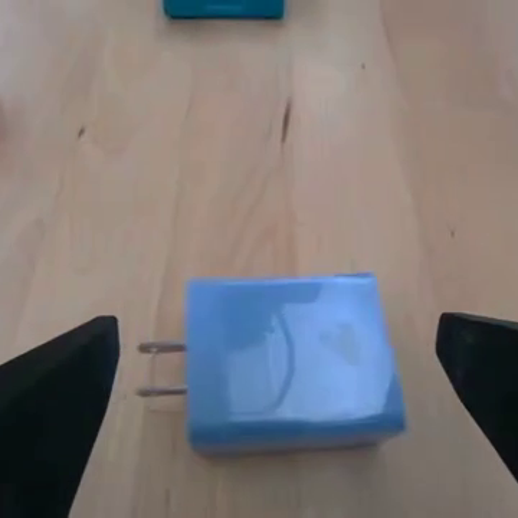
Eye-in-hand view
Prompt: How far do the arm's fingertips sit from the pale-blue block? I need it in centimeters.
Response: 1.7 cm.

